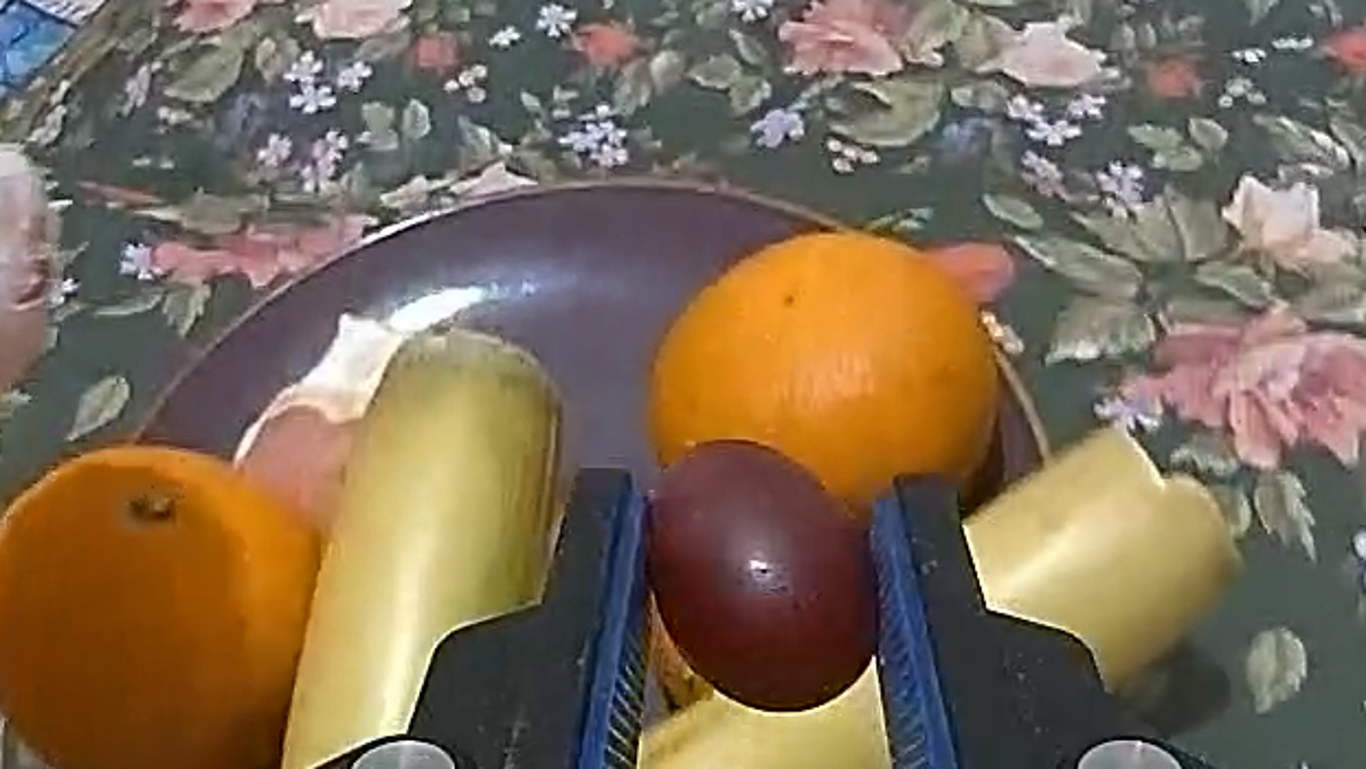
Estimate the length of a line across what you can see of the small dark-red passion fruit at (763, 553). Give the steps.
Real span ≈ 2.3 cm
Edges: (763, 447), (763, 710)
Span in pixels = 710 - 447 = 263 px
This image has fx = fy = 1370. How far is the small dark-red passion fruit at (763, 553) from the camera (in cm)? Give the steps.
Depth = focal length * real span / span in pixels = 1370 * 2.3 / 263 = 12.0 cm
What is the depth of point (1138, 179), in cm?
36.4
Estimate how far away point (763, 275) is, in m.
0.24
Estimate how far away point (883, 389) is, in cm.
22.2
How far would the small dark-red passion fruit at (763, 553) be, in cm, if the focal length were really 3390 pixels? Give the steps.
Depth = focal length * real span / span in pixels = 3390 * 2.3 / 263 = 29.6 cm
